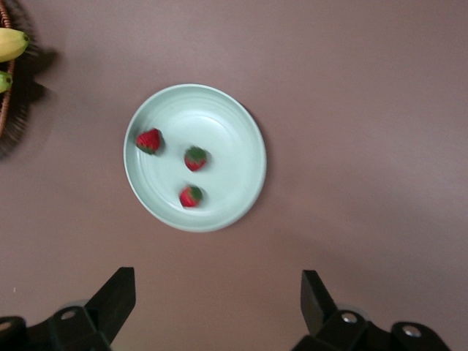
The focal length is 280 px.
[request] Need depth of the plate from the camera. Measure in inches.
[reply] 15.1 in
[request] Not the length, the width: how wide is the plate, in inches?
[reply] 7.9 in
